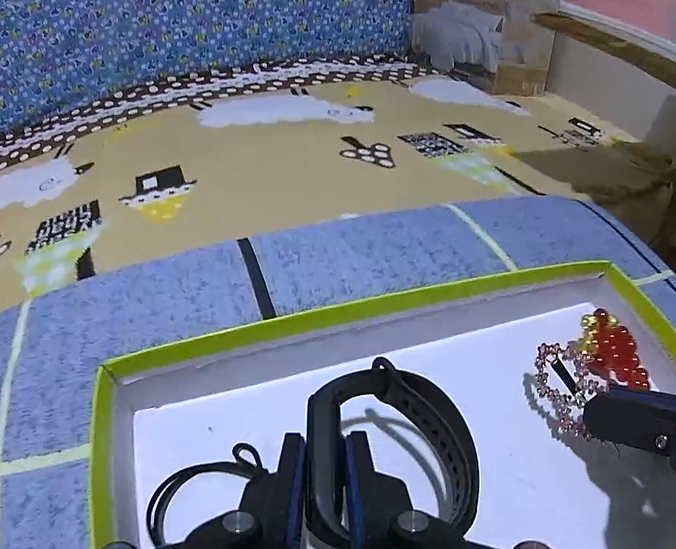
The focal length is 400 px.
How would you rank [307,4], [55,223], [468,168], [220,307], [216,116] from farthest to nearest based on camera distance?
[307,4] > [216,116] > [468,168] > [55,223] > [220,307]

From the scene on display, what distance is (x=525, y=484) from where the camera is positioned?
0.430ft

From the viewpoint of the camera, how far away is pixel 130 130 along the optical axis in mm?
703

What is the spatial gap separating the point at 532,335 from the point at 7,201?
74.6cm

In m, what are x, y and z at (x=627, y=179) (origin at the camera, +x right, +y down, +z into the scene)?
(0.539, -0.205, 0.590)

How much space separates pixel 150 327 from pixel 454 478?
163 millimetres

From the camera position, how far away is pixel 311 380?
0.169 metres

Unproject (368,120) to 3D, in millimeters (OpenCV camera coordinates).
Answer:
(57, -291, 706)

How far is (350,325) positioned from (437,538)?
0.109 m

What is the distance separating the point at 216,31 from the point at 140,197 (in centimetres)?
81.4

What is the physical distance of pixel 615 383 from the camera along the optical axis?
16.6cm

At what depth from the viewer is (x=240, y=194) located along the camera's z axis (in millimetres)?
457

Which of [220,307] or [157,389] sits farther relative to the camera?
[220,307]

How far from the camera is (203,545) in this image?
61 mm

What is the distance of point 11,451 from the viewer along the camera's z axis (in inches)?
5.06

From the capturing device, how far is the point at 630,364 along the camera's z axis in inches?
6.51

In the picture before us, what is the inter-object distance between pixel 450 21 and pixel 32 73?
121.9 cm

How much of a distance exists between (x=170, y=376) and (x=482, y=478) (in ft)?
0.439

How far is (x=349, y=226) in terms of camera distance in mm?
267

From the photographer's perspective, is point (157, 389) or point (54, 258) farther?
point (54, 258)

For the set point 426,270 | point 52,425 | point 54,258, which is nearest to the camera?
point 52,425

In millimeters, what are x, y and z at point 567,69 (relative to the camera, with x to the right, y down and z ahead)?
(762, -726, 1048)

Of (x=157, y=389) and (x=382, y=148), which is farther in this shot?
(x=382, y=148)
